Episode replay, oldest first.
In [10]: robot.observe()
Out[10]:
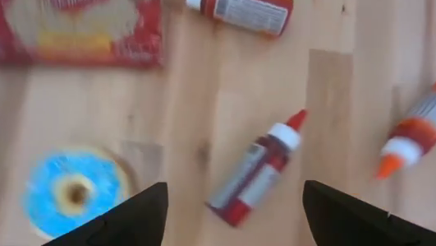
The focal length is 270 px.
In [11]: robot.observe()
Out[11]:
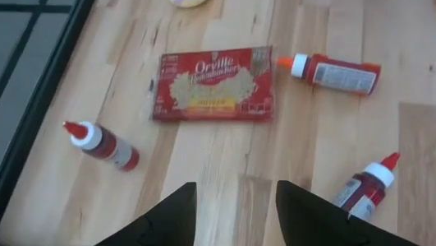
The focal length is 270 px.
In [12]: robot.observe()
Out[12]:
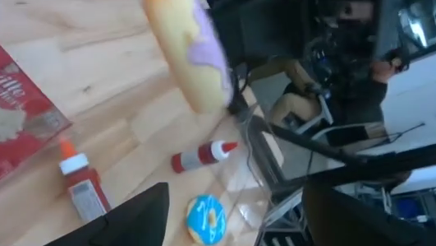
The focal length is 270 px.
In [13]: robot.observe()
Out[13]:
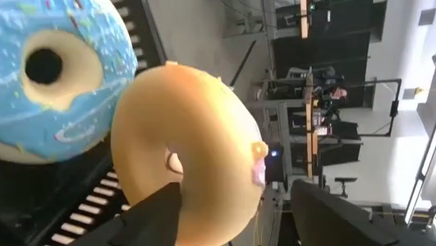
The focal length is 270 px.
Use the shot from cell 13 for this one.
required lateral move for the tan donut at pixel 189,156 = left
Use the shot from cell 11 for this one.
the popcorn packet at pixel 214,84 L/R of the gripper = left
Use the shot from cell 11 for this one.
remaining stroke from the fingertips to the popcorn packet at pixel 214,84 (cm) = 26
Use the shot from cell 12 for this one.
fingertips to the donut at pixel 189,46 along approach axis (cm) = 4
